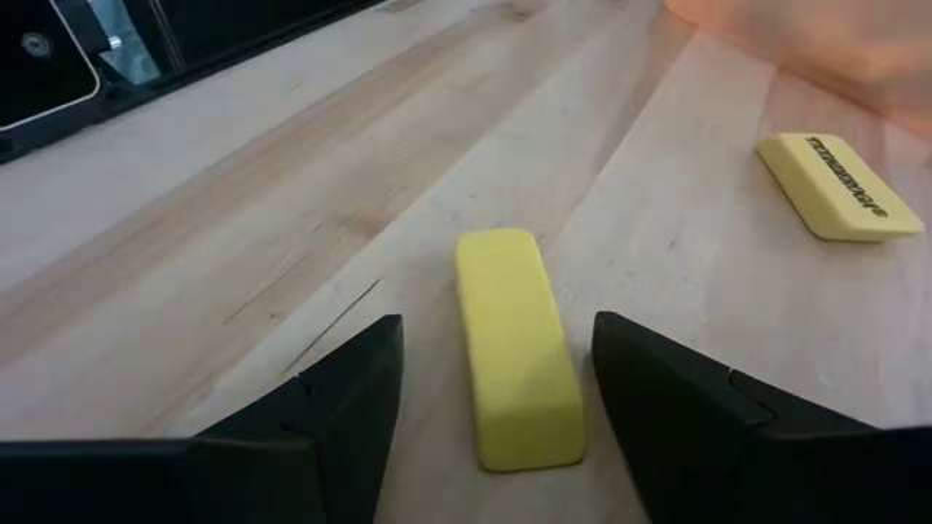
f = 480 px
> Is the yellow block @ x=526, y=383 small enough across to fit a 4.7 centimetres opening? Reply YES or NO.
YES
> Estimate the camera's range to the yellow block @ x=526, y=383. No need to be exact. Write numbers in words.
nine centimetres
